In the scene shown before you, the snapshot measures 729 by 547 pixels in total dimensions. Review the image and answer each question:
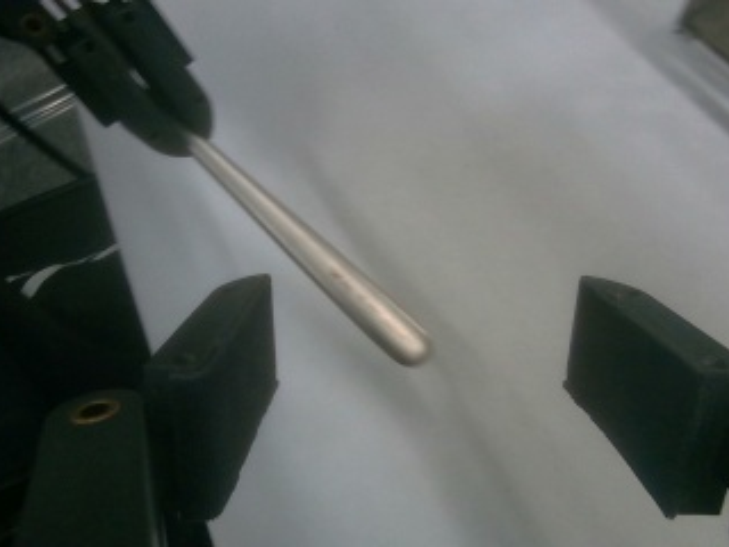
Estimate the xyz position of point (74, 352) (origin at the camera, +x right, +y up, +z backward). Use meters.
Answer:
(-0.136, -0.037, -0.235)

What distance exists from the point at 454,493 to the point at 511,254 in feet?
0.283

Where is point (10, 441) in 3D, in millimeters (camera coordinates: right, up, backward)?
(-140, -67, -199)

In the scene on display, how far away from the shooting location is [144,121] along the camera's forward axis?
5.61 inches

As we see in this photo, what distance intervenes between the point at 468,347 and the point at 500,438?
0.104 ft

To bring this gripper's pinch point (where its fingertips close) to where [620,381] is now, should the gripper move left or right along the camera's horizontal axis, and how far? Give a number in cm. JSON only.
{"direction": "right", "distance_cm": 3.2}

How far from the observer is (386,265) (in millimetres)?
189

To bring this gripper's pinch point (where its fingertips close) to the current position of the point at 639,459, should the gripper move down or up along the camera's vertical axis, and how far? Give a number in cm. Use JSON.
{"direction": "down", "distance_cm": 2.4}

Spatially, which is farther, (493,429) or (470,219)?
(470,219)

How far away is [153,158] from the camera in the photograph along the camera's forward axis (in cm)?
22.5

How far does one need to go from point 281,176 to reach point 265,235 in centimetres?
2.8

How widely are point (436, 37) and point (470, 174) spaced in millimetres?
78

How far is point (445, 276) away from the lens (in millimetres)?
184

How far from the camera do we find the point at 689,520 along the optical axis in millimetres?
141

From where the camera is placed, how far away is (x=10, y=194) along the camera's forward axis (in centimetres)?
107.6

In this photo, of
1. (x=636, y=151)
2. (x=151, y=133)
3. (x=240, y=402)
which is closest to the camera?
(x=240, y=402)

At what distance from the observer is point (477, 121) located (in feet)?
0.688

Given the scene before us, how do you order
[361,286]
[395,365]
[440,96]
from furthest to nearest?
1. [440,96]
2. [395,365]
3. [361,286]

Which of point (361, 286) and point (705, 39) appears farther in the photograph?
point (705, 39)

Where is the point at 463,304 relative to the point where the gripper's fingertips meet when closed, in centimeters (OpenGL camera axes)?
(2.4, -0.5, -6.7)

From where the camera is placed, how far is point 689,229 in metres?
0.179

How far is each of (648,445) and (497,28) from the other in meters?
0.209

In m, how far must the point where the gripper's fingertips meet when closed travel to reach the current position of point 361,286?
0.017

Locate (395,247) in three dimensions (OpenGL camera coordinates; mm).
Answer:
(12, 10, -192)

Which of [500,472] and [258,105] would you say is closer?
[500,472]

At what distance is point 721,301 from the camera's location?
0.548ft

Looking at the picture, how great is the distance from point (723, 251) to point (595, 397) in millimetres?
123
